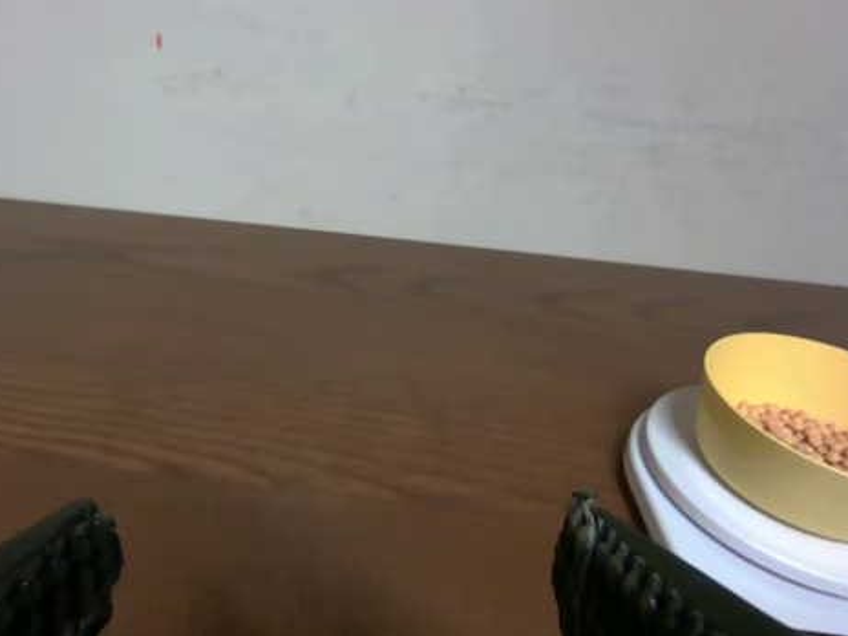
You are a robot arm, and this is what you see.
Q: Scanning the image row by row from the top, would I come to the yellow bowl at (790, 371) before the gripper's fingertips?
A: Yes
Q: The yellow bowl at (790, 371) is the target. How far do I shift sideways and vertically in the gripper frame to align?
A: Right 25.2 centimetres; down 9.4 centimetres
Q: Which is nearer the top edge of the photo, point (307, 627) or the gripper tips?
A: The gripper tips
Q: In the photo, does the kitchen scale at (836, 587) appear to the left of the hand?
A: No
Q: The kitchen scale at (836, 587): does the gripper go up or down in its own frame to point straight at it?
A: Down
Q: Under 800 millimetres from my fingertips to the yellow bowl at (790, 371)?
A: Yes
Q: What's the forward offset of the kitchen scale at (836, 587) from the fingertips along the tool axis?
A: Roughly 11.0 centimetres
